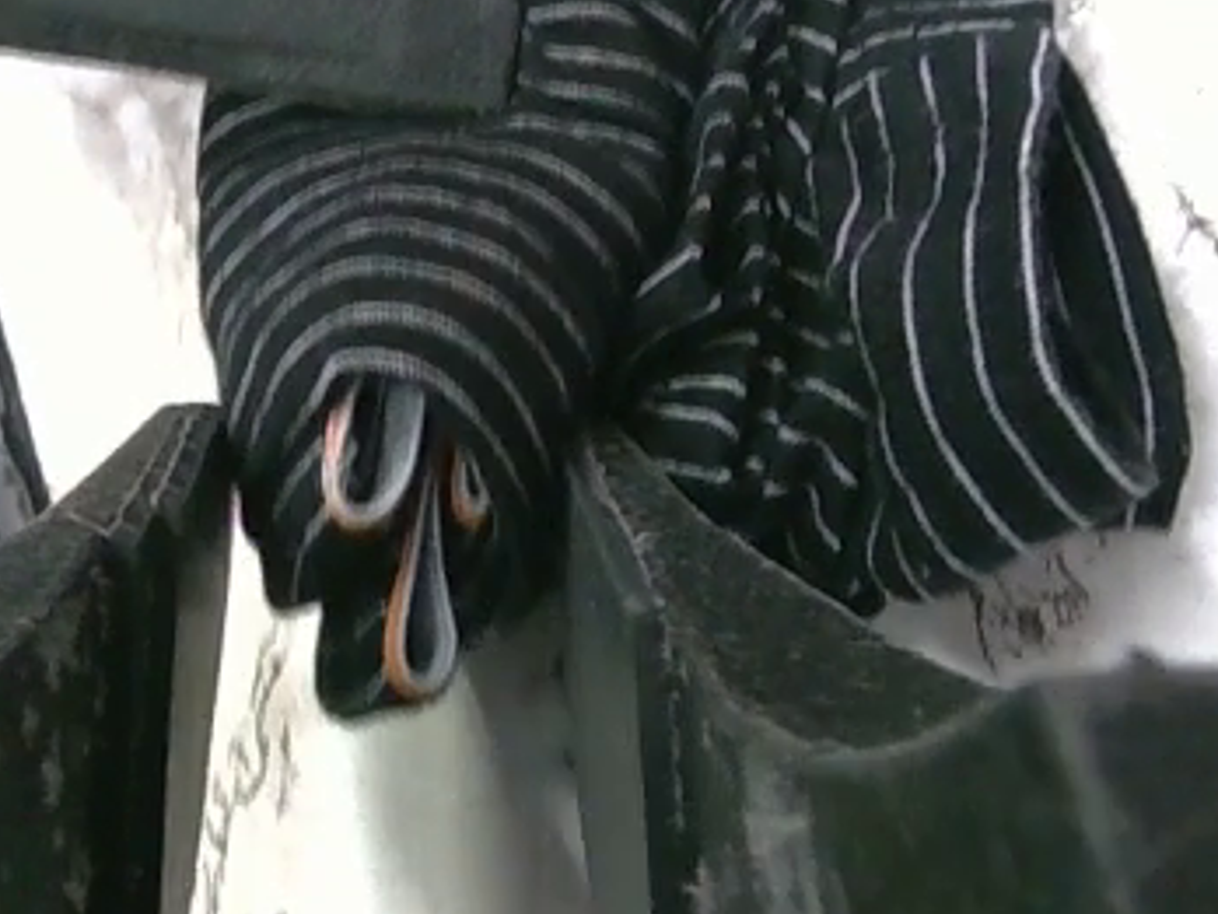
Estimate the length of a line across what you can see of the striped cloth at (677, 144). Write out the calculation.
True size ≈ 8.7 cm
Opposite edges: (199, 237), (1068, 68)
Size in the image = √((1068 - 199)² + (237 - 68)²) = 885 px
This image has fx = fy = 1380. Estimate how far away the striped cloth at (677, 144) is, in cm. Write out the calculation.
Distance = focal length × true size / size in the image = 1380 × 8.7 / 885 = 13.6 cm
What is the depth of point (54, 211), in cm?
23.4
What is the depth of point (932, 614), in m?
0.13
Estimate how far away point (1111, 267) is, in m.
0.12
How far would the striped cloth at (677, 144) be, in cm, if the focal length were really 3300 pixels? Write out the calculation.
Distance = focal length × true size / size in the image = 3300 × 8.7 / 885 = 32.4 cm
